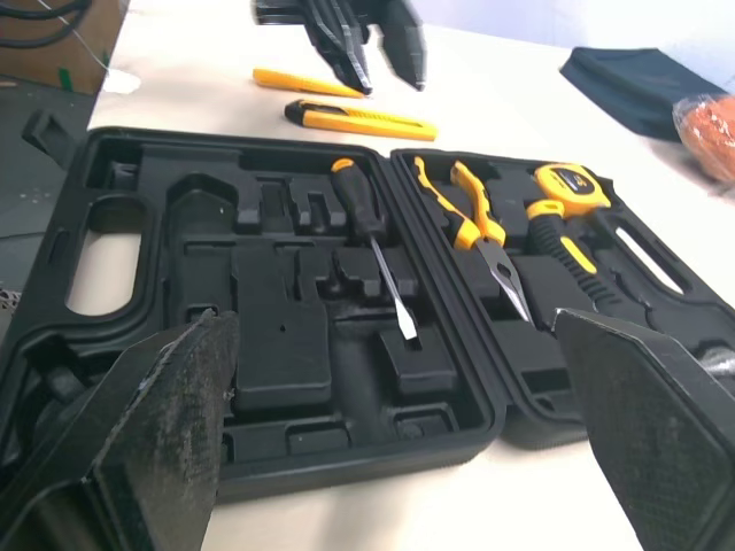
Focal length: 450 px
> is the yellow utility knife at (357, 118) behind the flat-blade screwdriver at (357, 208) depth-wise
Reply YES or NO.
YES
